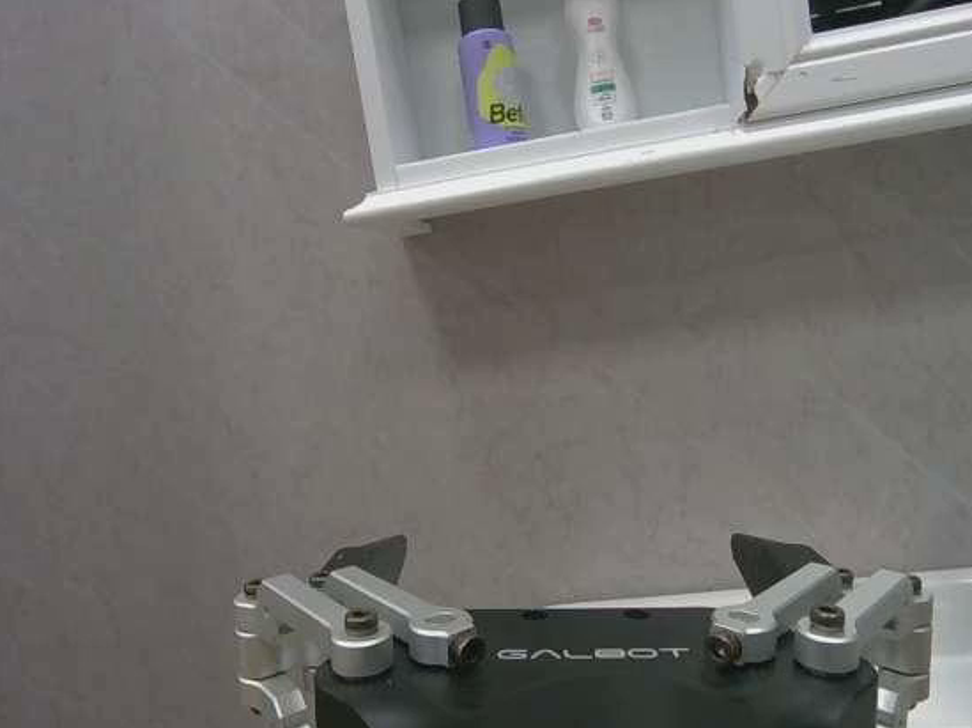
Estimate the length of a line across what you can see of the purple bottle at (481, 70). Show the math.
True size: about 4.1 cm
Edges: (463, 74), (515, 64)
Apparent size = sqrt((515 - 463)^2 + (74 - 64)^2) = 53 px
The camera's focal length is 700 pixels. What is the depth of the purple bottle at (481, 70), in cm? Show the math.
Distance from the camera = focal length * true size / apparent size = 700 * 4.1 / 53 = 54.2 cm
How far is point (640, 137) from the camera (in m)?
0.497
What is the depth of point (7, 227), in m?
0.693
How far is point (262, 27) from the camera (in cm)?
63.1
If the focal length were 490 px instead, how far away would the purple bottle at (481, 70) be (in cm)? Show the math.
Distance from the camera = focal length * true size / apparent size = 490 * 4.1 / 53 = 37.9 cm
